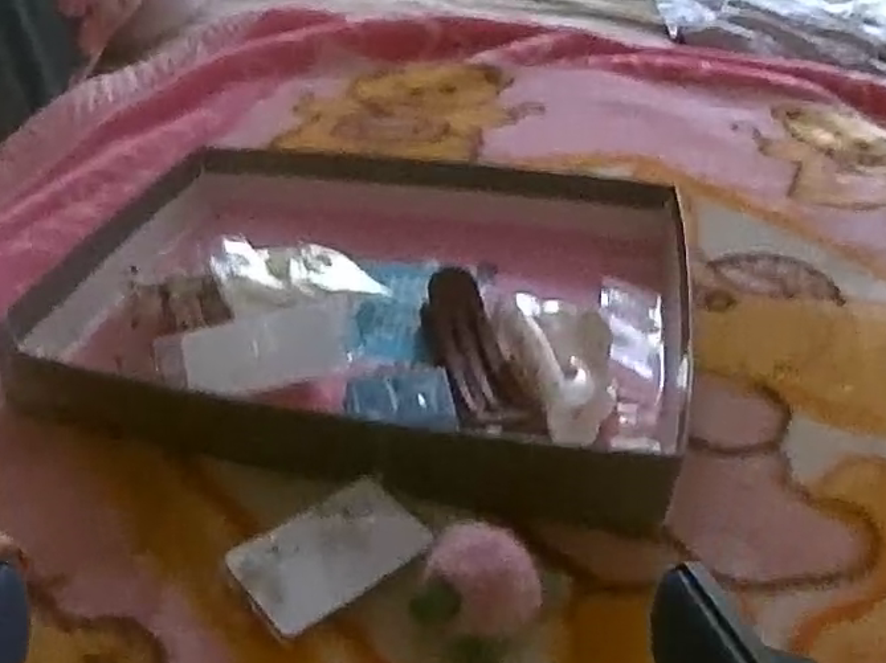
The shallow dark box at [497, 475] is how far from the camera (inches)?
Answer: Maybe 11in.
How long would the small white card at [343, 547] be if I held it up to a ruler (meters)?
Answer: Roughly 0.06m at its longest.
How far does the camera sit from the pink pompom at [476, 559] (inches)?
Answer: Approximately 9in.
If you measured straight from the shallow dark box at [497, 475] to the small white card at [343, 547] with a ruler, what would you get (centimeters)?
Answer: roughly 6cm
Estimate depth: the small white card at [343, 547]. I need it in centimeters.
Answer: Roughly 27cm from the viewpoint.
